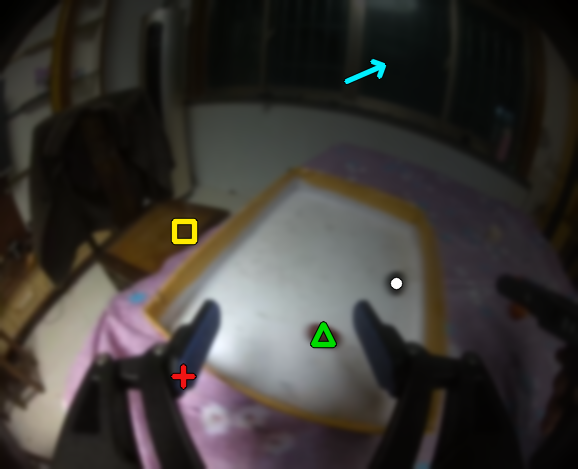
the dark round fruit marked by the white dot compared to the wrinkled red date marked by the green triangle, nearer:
The wrinkled red date.
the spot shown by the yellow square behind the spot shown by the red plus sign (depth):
645 mm.
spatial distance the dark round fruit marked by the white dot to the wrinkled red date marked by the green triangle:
104 mm.
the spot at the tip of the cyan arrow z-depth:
964 mm.
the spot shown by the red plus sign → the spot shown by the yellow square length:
723 mm.
